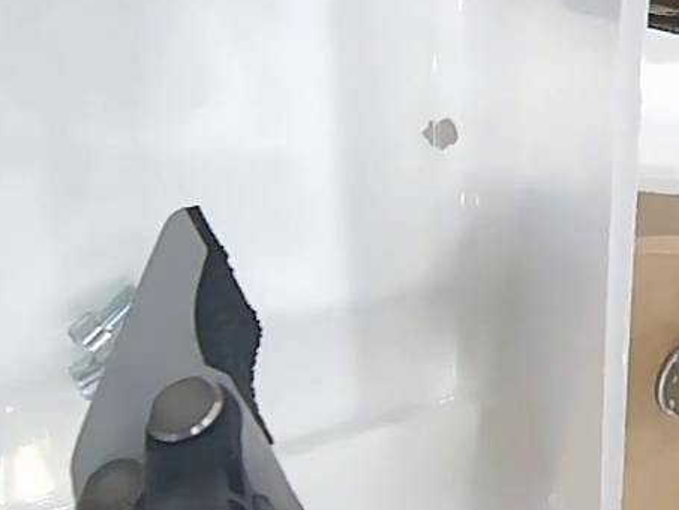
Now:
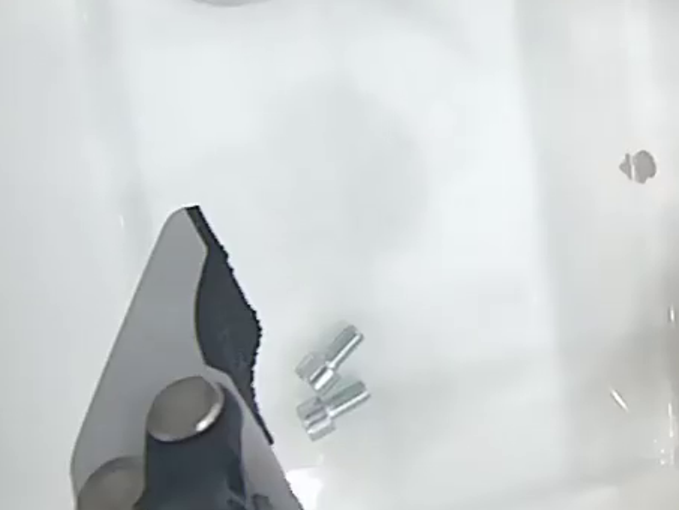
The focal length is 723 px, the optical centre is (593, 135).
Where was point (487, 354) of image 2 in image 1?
[274, 309]
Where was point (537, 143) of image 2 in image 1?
[338, 104]
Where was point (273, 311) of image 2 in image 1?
[35, 269]
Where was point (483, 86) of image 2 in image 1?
[284, 43]
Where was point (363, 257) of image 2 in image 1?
[141, 214]
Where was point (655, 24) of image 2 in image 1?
out of view
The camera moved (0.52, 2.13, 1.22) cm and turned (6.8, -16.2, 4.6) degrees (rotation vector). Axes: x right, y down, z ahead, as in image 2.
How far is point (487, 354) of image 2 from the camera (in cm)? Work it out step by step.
Same point in image 1: (274, 309)
Lens distortion: small
Corrected for the turn = (274, 309) rotated by (-6.8, 16.2, -4.6) degrees = (507, 402)
Parallax in y = 402 − 354 = 48 px
Pixels from centre = 402 − 135 = 267 px
Depth = (focal length × move down − pixels from centre × move ahead) / parallax = (723 × 2.13 − 267 × 1.22) / 48 = (1539.99 − 325.74) / 48 = 1214.25 / 48 = 25.3 cm
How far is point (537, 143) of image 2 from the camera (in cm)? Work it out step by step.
Same point in image 1: (338, 104)
Lens distortion: small
Corrected for the turn = (338, 104) rotated by (-6.8, 16.2, -4.6) degrees = (554, 201)
Parallax in y = 201 − 143 = 58 px
Pixels from centre = 201 − 135 = 66 px
Depth = (focal length × move down − pixels from centre × move ahead) / parallax = (723 × 2.13 − 66 × 1.22) / 58 = (1539.99 − 80.52) / 58 = 1459.47 / 58 = 25.2 cm
